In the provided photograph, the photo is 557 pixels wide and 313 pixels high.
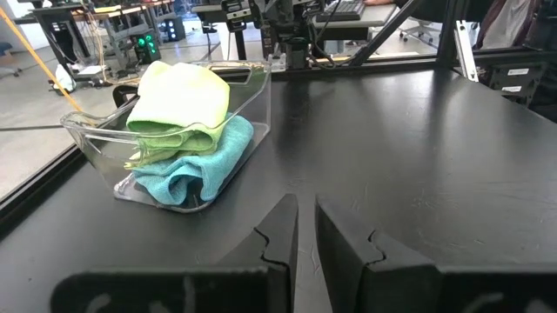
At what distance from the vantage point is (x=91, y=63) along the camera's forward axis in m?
4.477

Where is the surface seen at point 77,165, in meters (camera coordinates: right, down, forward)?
(-0.321, 0.010, 0.442)

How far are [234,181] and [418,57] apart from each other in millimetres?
618

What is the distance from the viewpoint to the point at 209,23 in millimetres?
1269

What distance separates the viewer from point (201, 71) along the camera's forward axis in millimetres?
444

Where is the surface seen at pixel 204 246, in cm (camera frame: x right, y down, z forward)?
(-7.5, 8.7, 27.9)

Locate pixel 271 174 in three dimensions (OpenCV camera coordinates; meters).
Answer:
(-0.012, 0.020, 0.372)

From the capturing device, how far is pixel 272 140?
0.447 metres

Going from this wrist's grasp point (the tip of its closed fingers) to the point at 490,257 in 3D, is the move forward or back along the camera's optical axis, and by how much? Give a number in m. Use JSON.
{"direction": "forward", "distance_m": 0.131}

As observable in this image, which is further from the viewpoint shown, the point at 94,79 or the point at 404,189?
the point at 94,79

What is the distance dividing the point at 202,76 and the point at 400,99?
1.219 ft

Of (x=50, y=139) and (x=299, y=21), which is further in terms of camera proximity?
(x=50, y=139)

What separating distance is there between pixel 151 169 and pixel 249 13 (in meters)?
0.368

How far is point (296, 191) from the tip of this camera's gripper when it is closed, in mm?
230

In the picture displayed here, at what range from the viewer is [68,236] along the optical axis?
30.9 cm

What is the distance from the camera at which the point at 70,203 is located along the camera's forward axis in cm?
36.1

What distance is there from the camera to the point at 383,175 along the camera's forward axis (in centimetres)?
35.2

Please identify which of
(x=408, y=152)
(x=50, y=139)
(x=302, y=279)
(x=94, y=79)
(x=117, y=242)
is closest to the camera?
(x=302, y=279)

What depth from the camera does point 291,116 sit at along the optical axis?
51.9cm

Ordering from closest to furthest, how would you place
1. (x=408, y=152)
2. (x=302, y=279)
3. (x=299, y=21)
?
1. (x=302, y=279)
2. (x=408, y=152)
3. (x=299, y=21)

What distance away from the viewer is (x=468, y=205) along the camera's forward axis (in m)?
0.294

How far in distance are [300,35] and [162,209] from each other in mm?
529

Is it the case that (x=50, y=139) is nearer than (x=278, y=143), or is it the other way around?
(x=278, y=143)

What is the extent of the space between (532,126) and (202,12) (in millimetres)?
1236

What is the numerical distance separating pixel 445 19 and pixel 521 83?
28.6 cm

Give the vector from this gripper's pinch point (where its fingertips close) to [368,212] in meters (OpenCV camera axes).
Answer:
(0.083, 0.038, 0.190)

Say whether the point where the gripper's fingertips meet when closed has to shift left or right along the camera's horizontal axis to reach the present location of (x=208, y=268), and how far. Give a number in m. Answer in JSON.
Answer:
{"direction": "left", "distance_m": 0.019}
